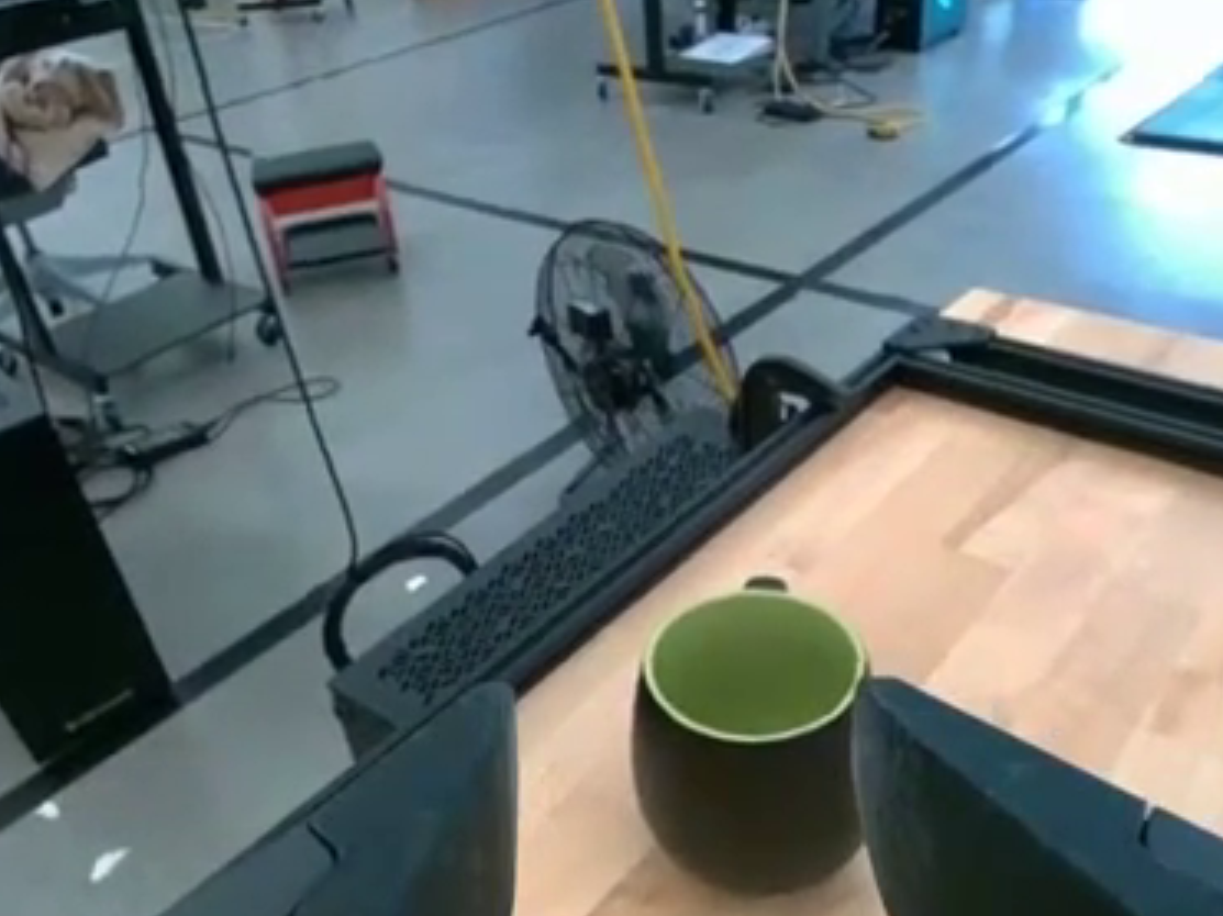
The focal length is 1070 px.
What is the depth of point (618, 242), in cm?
183.9
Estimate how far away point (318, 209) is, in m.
3.288
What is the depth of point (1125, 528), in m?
0.635
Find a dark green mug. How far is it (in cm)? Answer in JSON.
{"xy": [756, 667], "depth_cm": 44.6}
